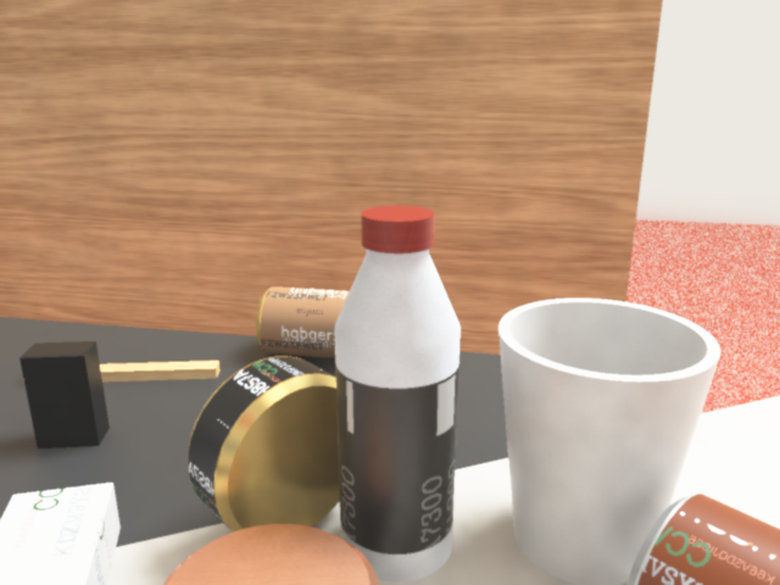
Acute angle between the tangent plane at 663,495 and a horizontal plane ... 82 degrees
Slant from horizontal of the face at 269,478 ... 90 degrees
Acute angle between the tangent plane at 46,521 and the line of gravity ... 90 degrees
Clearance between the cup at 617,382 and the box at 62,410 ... 24.2 cm
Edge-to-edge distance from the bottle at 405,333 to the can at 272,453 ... 0.5 cm
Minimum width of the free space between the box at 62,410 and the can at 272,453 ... 11.7 cm
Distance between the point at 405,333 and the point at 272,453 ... 9.0 cm
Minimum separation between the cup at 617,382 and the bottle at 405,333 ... 1.8 cm
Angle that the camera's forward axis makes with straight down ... 71 degrees
